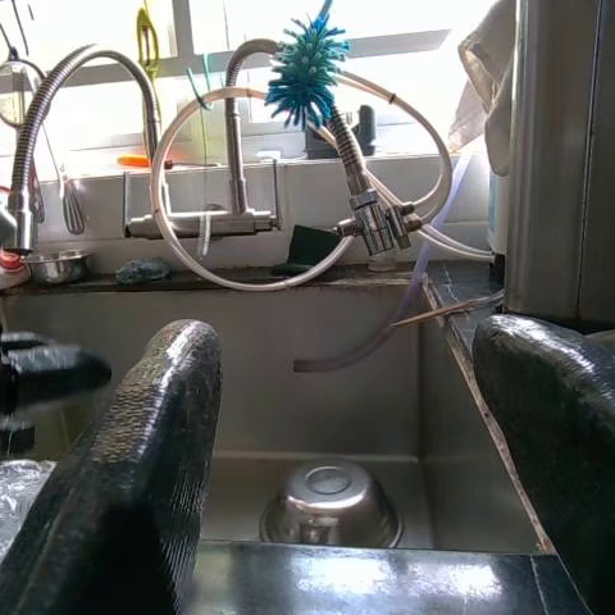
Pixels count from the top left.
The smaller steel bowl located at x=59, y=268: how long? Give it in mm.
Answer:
about 70 millimetres
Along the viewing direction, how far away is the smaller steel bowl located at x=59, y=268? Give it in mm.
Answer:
about 635 millimetres
